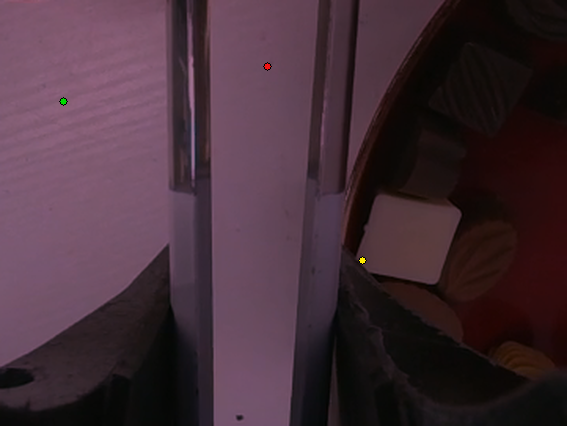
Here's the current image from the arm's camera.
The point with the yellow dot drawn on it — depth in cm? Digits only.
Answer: 21.5
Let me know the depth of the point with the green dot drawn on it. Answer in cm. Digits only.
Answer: 21.2
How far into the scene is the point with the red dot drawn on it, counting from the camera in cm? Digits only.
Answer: 20.8
